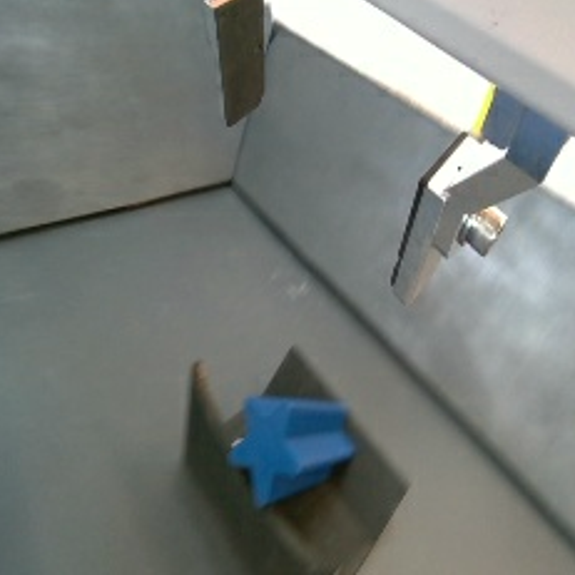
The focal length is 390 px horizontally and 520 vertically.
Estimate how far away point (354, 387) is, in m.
0.371
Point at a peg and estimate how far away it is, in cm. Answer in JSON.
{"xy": [292, 444], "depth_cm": 21.0}
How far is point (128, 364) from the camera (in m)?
0.323
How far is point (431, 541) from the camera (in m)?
0.288
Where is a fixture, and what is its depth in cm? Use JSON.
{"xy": [334, 526], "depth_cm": 26.9}
